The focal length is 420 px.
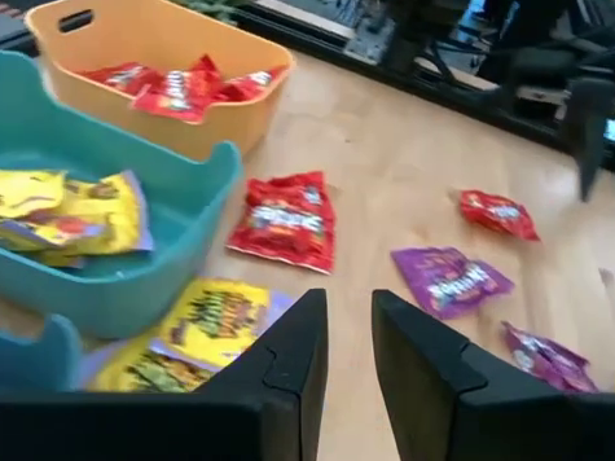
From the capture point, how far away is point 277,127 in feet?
1.528

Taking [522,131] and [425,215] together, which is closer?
[425,215]

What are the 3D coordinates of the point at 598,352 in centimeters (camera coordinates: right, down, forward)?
(24.6, 10.3, 34.4)

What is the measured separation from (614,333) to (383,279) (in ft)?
0.724

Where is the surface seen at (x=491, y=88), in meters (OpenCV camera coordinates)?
(0.281, -0.217, 0.636)

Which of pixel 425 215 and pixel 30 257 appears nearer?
pixel 30 257

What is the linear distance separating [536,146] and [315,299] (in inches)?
24.50

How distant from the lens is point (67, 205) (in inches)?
11.01

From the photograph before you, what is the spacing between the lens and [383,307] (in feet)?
0.303

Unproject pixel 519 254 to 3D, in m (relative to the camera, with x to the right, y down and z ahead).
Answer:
(0.212, 0.024, 0.413)

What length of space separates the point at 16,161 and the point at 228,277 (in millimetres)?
189

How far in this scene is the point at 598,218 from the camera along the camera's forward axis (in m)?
0.508

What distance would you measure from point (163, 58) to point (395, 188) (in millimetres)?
286

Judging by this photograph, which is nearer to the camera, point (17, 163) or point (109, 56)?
point (17, 163)

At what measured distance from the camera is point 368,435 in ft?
0.818

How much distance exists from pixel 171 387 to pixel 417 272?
0.213 metres

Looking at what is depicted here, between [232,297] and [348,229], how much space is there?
13.6 cm

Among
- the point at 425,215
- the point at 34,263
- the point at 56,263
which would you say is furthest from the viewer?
the point at 425,215

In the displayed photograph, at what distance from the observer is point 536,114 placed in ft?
1.128

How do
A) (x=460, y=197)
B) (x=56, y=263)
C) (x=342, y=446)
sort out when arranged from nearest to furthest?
1. (x=342, y=446)
2. (x=56, y=263)
3. (x=460, y=197)

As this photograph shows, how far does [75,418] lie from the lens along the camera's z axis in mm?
34

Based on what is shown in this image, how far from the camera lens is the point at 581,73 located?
29.2 centimetres

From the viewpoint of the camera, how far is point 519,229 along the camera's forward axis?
421 mm
